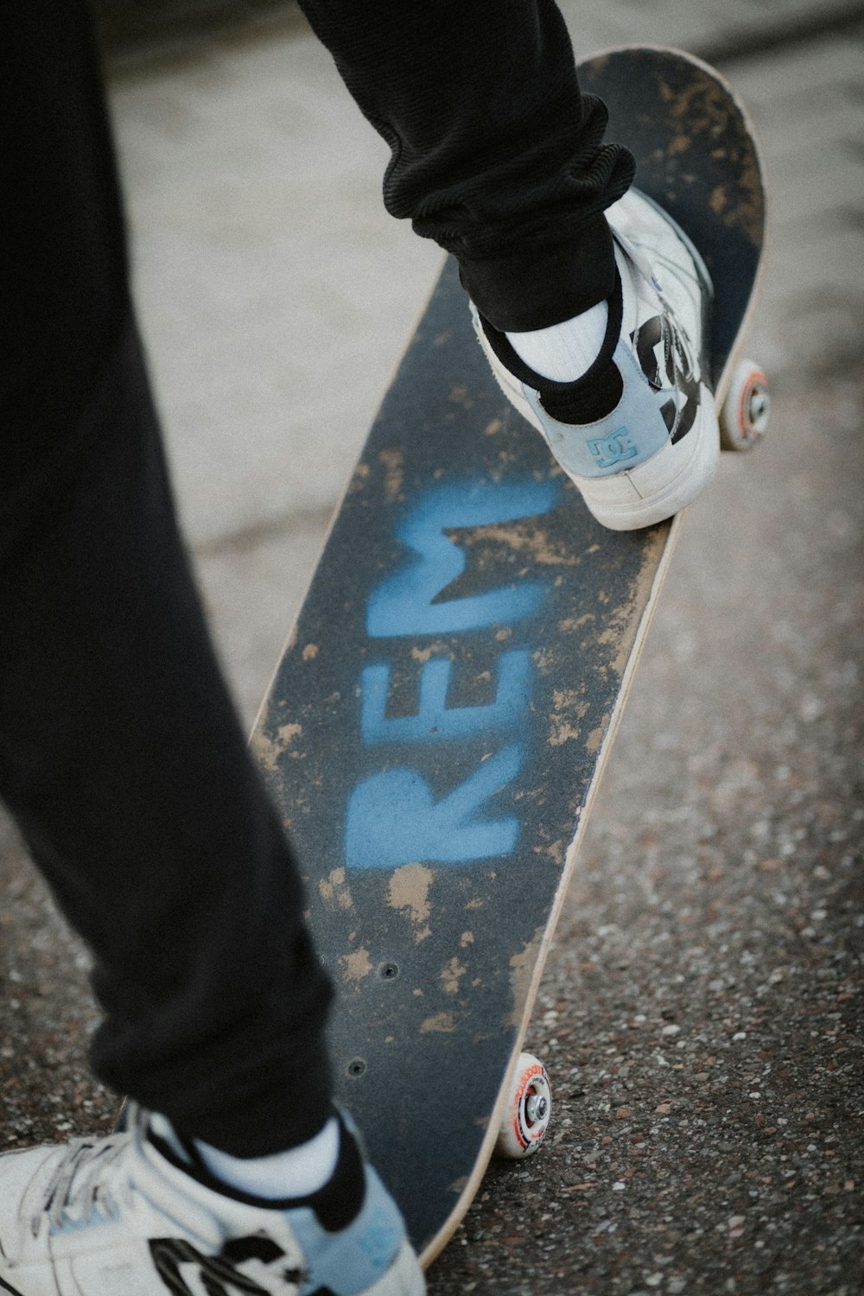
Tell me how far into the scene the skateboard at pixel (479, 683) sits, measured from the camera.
103.2 centimeters
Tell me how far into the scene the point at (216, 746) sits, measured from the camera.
71.1 centimeters
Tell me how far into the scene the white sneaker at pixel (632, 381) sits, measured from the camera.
93.7 centimeters
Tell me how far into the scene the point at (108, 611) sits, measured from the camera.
69.4 centimeters
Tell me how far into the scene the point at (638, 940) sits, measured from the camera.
114.1 centimeters
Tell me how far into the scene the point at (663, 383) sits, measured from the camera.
96.2 centimeters
